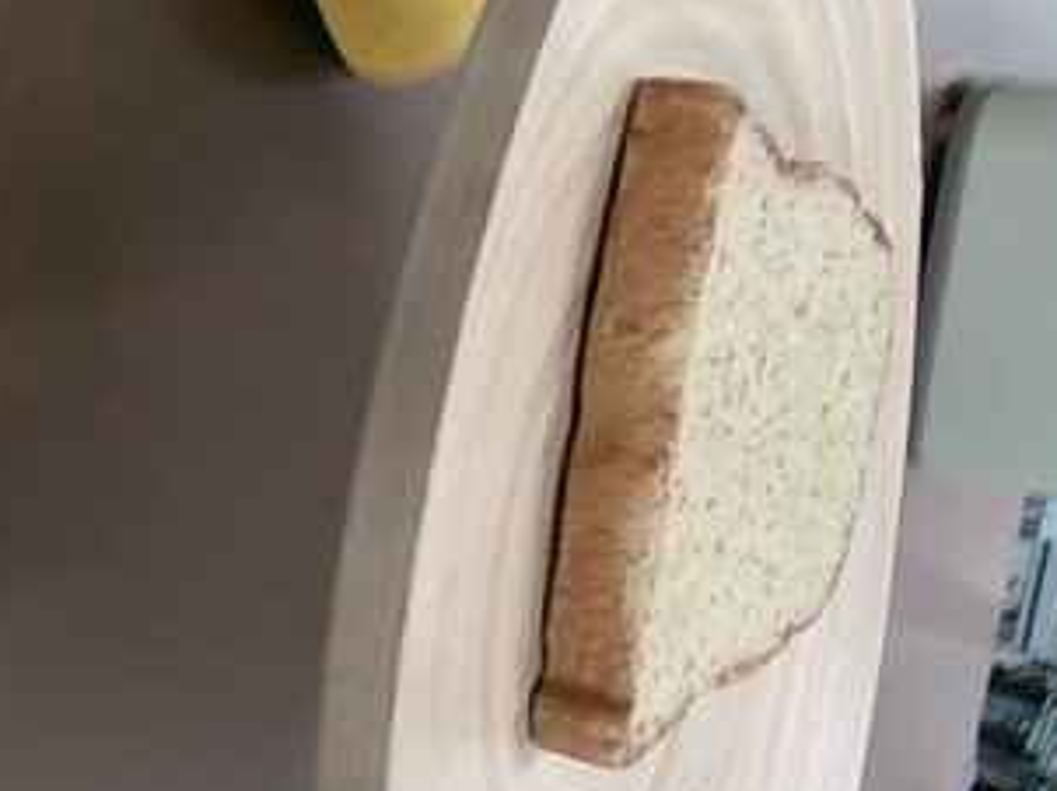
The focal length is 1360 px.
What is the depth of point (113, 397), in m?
0.289
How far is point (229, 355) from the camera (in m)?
0.317
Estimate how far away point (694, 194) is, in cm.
21.5
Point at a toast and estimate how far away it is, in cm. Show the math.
Position in the image: (729, 425)
Endpoints: (669, 732), (772, 139)
Size in pixels = sqrt((772 - 669)^2 + (732 - 139)^2) = 602 px
Physical size ≈ 10.5 cm
Distance from the camera = focal length * physical size / size in pixels = 1360 * 10.5 / 602 = 23.7 cm
